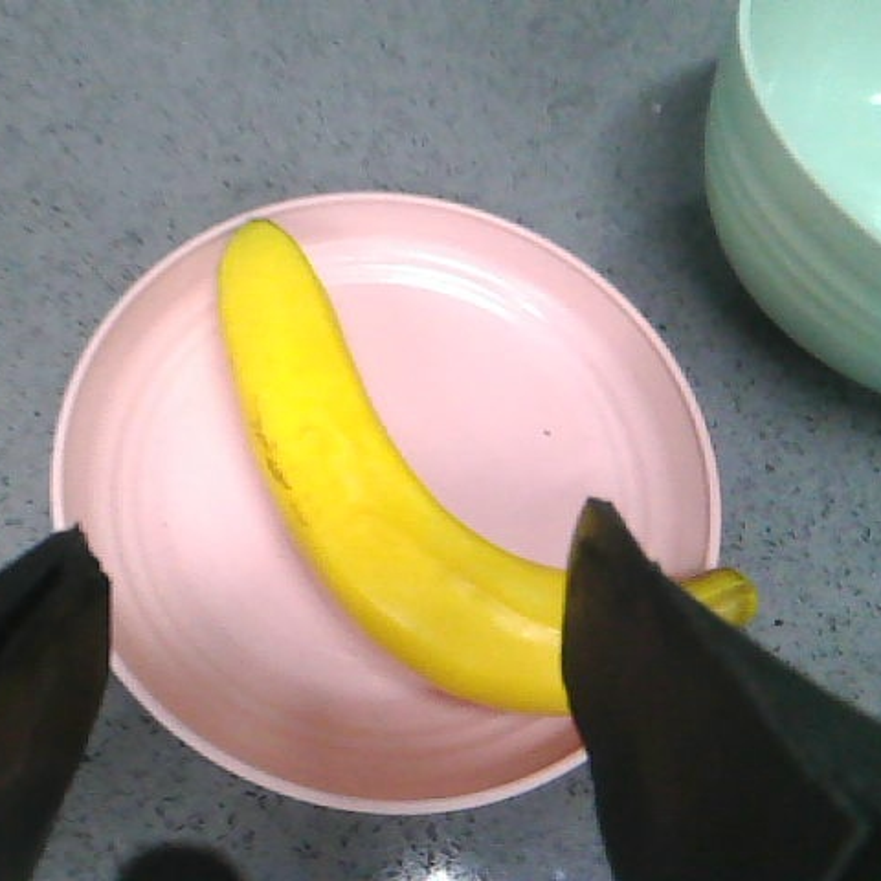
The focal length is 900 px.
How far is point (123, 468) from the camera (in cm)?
27.1
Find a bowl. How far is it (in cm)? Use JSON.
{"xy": [825, 136], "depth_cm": 36.1}
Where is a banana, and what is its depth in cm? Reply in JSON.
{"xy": [465, 610], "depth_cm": 23.1}
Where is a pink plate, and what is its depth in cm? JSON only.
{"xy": [524, 386], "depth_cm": 30.7}
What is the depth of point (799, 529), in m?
0.30
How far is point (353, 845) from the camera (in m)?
0.24
